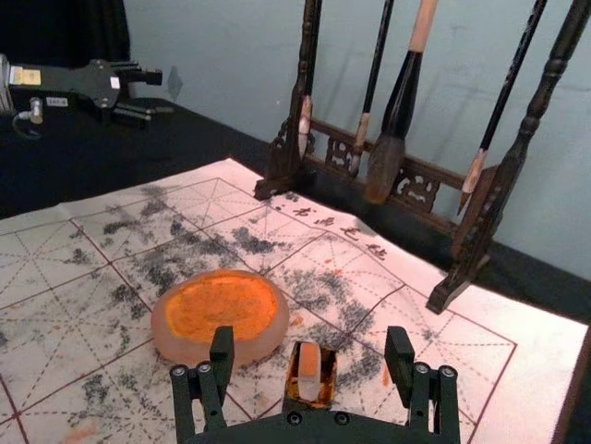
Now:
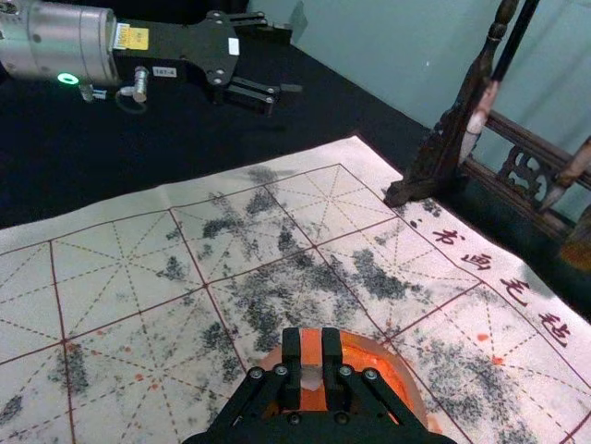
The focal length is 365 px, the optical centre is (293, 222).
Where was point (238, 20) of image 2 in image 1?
[117, 66]
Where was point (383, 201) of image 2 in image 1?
[254, 196]
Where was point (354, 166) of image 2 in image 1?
[230, 178]
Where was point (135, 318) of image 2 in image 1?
[47, 293]
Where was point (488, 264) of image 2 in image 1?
[332, 221]
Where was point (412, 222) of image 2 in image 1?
[277, 207]
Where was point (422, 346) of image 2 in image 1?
[287, 275]
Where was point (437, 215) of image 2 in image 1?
[295, 200]
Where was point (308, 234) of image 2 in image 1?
[195, 222]
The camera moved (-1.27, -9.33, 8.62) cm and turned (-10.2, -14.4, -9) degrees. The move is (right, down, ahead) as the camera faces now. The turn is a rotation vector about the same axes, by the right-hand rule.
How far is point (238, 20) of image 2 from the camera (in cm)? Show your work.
Match in image 1: (117, 66)
Lens distortion: small
Corrected for the turn = (117, 66) rotated by (10.2, 14.4, 9) degrees = (239, -22)
Parallax in y = -22 - 20 = -42 px
Pixels from centre = -22 - 222 = -244 px
Depth = (focal length × move down - pixels from centre × move ahead) / parallax = (365 × (-9.33) - (-244) × 8.62) / (-42) = (-3405.45 - (-2103.28)) / (-42) = -1302.17 / (-42) = 31.0 cm
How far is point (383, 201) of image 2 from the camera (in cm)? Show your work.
Match in image 1: (254, 196)
Lens distortion: small
Corrected for the turn = (254, 196) rotated by (10.2, 14.4, 9) degrees = (356, 130)
Parallax in y = 130 - 201 = -71 px
Pixels from centre = 130 - 222 = -92 px
Depth = (focal length × move down - pixels from centre × move ahead) / parallax = (365 × (-9.33) - (-92) × 8.62) / (-71) = (-3405.45 - (-793.04)) / (-71) = -2612.41 / (-71) = 36.8 cm
